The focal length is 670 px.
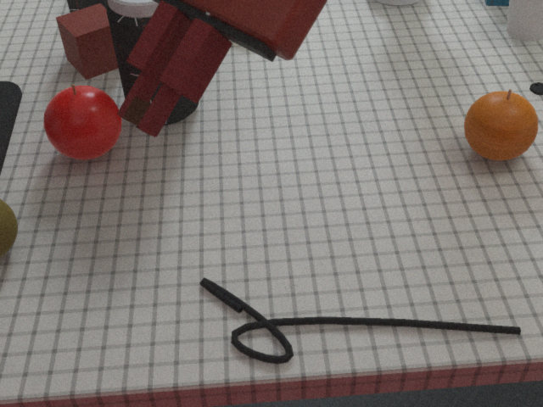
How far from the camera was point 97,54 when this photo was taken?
2.451 feet

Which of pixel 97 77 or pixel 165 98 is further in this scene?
pixel 97 77

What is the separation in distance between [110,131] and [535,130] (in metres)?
0.39

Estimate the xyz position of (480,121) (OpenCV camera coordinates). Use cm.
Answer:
(19.1, -7.5, 60.8)

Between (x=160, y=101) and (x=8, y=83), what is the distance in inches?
14.52

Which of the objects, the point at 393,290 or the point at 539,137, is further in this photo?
the point at 539,137

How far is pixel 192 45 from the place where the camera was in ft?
1.43

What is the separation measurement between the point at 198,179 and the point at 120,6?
17.2 centimetres

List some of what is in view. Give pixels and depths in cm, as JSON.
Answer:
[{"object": "block", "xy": [88, 41], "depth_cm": 73.1}]

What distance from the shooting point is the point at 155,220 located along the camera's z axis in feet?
1.94

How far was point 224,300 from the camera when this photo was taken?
52.0cm

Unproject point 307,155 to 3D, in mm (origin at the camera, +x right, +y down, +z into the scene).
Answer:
(35, -47, 652)

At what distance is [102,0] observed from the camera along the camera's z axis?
834mm

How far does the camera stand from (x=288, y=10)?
1.337 ft

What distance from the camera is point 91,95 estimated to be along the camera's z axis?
24.43 inches

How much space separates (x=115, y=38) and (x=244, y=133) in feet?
0.51

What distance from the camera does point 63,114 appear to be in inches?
23.95

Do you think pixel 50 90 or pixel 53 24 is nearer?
pixel 50 90
